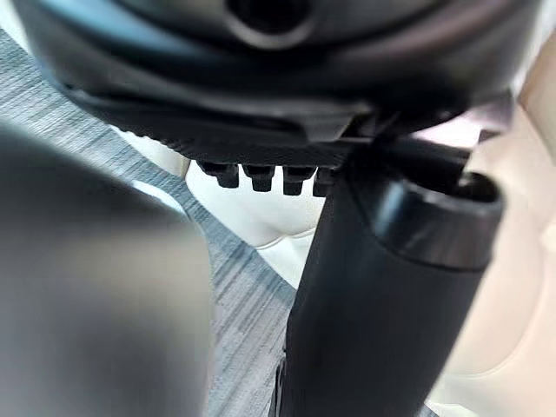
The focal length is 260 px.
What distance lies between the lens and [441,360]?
0.185 ft

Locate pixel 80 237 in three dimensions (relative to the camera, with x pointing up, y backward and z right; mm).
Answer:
(-5, -84, -67)

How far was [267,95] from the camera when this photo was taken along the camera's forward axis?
42mm

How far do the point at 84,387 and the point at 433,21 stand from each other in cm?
12.1

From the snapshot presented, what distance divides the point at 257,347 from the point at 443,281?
0.687m

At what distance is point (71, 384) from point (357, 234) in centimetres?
9.1

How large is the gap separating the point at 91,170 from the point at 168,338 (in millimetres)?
76

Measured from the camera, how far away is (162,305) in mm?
113

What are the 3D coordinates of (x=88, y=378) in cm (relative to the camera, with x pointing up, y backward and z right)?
(-4.8, -7.8, -6.1)

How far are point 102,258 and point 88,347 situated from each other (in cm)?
2.8

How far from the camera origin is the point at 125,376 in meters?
0.091

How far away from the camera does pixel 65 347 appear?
2.89 inches

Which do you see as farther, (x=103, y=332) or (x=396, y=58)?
(x=103, y=332)

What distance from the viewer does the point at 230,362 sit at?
2.038 feet

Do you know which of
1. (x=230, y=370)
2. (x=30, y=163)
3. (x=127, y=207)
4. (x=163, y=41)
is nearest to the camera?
(x=163, y=41)

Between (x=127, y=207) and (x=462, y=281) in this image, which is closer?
(x=462, y=281)

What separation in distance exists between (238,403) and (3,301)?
0.688 meters

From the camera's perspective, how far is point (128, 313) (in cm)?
9.5

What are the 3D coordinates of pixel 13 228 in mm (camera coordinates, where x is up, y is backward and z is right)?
(-1, -66, -72)

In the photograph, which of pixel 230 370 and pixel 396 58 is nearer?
pixel 396 58

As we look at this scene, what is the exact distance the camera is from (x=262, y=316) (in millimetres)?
671

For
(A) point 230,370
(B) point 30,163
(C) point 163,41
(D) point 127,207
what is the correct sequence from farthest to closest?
1. (A) point 230,370
2. (D) point 127,207
3. (B) point 30,163
4. (C) point 163,41

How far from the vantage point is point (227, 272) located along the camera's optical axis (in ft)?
2.147
